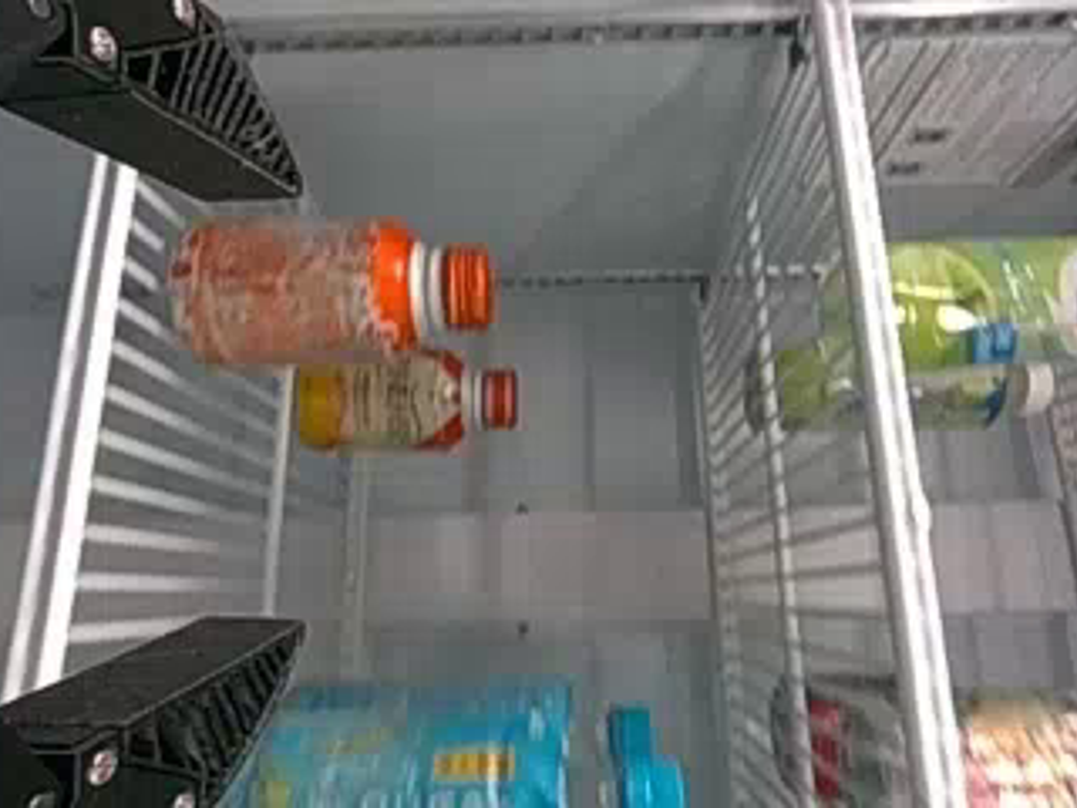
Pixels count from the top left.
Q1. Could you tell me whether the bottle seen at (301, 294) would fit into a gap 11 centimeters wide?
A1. yes

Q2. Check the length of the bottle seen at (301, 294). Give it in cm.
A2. Probably 13.1 centimeters.

